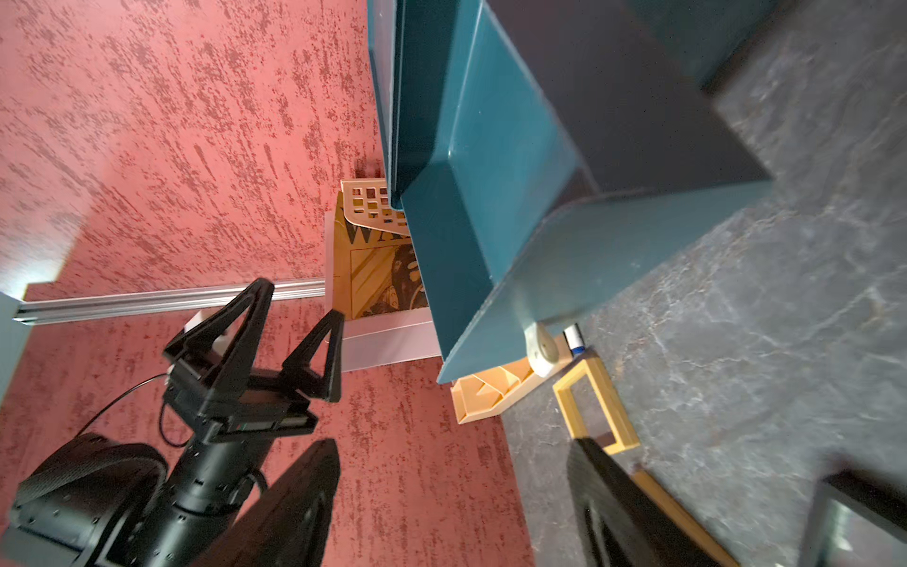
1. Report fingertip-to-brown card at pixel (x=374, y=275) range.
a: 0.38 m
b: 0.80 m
a
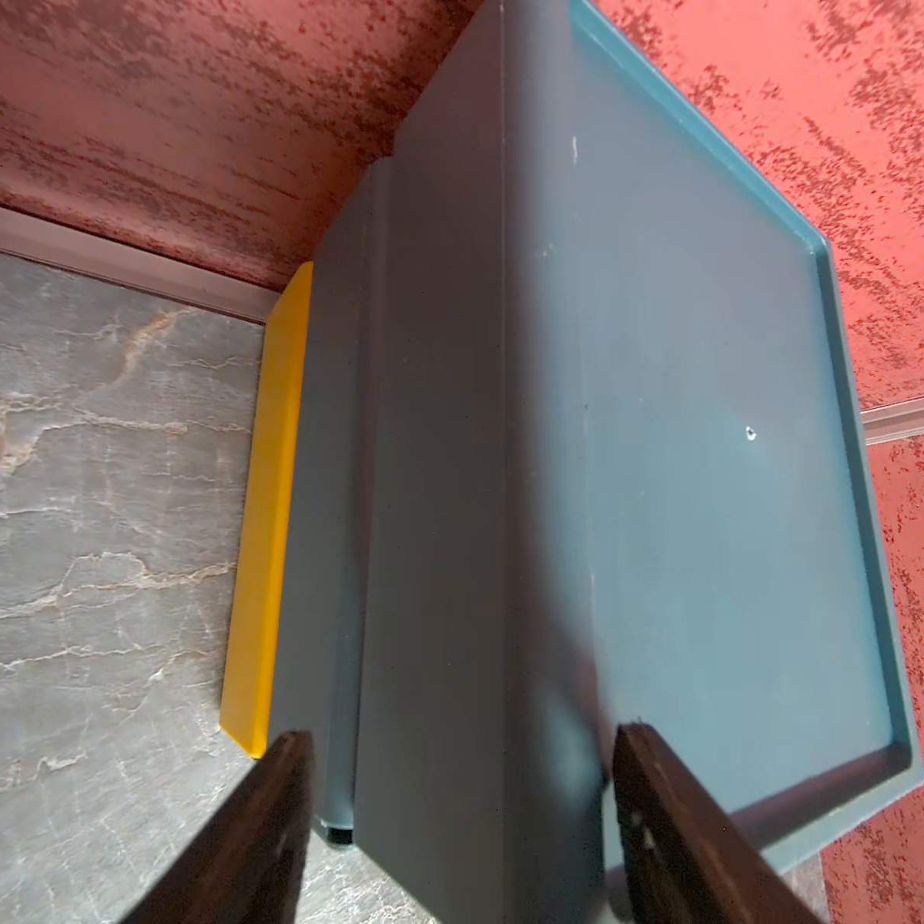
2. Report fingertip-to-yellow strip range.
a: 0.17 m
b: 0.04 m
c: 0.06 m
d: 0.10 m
a
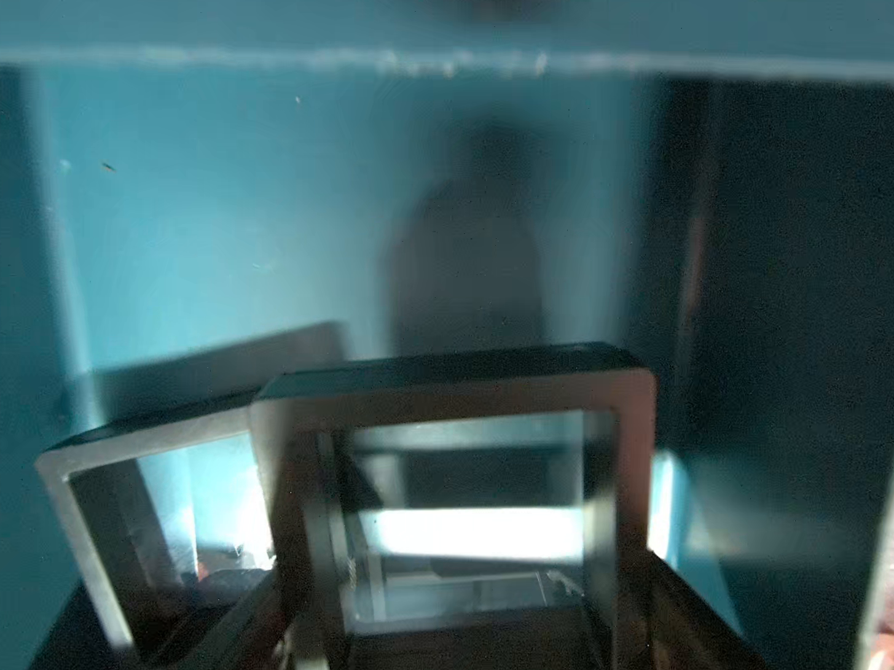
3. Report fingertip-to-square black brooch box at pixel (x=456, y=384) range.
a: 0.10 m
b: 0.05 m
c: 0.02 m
b
